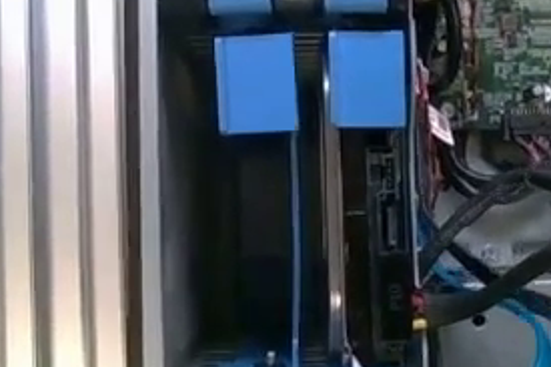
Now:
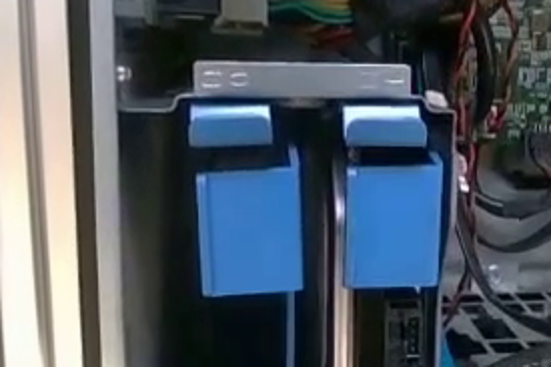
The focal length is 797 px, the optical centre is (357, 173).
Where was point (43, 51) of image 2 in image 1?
[94, 68]
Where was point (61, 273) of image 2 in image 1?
[105, 258]
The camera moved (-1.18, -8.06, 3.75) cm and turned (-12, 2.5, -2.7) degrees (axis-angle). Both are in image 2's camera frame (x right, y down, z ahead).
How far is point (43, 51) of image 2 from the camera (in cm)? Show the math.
Match in image 1: (94, 68)
Lens distortion: small
Without the rotation = (94, 68) rotated by (12, -2.5, 2.7) degrees = (49, -127)
Parallax in y = -127 - 51 = -178 px
Pixels from centre = -127 - 173 = -300 px
Depth = (focal length * move down - pixels from centre * move ahead) / parallax = (797 * (-8.06) - (-300) * 3.75) / (-178) = (-6423.82 - (-1125)) / (-178) = -5298.82 / (-178) = 29.8 cm
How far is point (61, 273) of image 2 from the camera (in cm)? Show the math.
Match in image 1: (105, 258)
Lens distortion: small
Without the rotation = (105, 258) rotated by (12, -2.5, 2.7) degrees = (66, 77)
Parallax in y = 77 - 273 = -196 px
Pixels from centre = 77 - 173 = -96 px
Depth = (focal length * move down - pixels from centre * move ahead) / parallax = (797 * (-8.06) - (-96) * 3.75) / (-196) = (-6423.82 - (-360)) / (-196) = -6063.82 / (-196) = 30.9 cm
